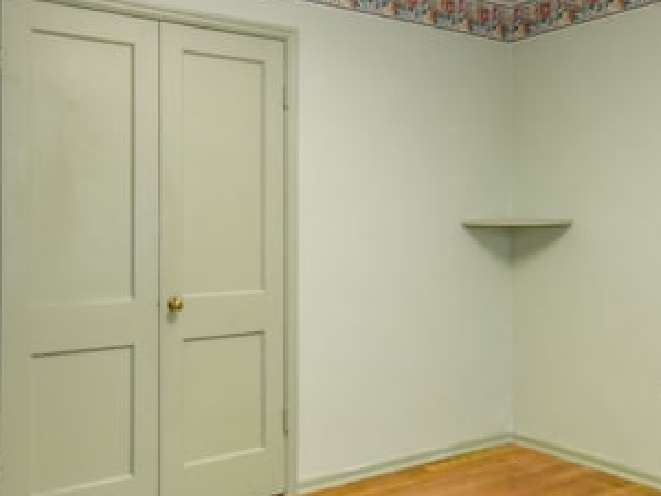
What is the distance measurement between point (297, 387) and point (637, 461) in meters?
1.71

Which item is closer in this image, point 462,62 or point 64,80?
point 64,80

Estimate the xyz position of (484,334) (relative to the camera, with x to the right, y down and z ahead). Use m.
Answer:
(0.83, 0.47, 4.20)

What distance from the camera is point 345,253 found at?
3.54 m

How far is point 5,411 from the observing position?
99.8 inches

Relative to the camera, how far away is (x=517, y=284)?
4288 millimetres

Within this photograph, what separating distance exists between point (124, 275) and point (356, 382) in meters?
1.34

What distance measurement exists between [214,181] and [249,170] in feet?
0.60

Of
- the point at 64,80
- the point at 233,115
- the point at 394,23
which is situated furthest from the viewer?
the point at 394,23

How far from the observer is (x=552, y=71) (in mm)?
4076

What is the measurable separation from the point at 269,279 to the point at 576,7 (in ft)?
7.19

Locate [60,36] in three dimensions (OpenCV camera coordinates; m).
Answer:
(-1.03, -0.81, 2.61)

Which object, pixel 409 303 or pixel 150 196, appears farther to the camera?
pixel 409 303

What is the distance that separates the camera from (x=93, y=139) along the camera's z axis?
2719 millimetres

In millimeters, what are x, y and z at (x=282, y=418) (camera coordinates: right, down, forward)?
(-231, 769, 3326)

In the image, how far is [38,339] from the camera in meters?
2.61

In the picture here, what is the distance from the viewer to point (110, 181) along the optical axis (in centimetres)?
277

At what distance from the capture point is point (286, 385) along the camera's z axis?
3.34 metres

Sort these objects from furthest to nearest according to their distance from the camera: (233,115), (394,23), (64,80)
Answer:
1. (394,23)
2. (233,115)
3. (64,80)

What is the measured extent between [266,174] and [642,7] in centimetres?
200

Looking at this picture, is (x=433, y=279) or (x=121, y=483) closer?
(x=121, y=483)

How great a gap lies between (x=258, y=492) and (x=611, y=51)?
275 cm

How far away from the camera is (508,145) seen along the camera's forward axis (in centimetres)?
430
